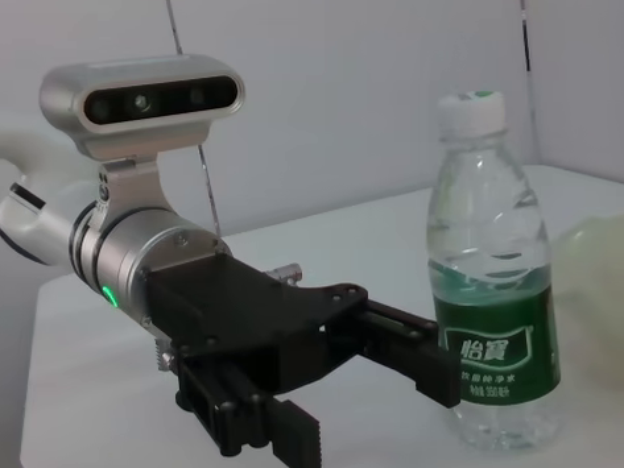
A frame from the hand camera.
The estimated depth of the surface at x=348, y=273 from the camera is 71.2 cm.
Between the surface at x=205, y=87 and the surface at x=272, y=160, the lens is nearest to the surface at x=205, y=87.
The range from the camera to the surface at x=24, y=367 is 87.2 cm.
The surface at x=280, y=255 appears at a camera distance of 79.9 cm.
A straight line from the surface at x=224, y=24 to the surface at x=205, y=87 would be 54.3 cm long.
The surface at x=272, y=160 and the surface at x=348, y=273 are 24.5 cm apart.
From the lens, the surface at x=396, y=223 is about 84.0 cm away.
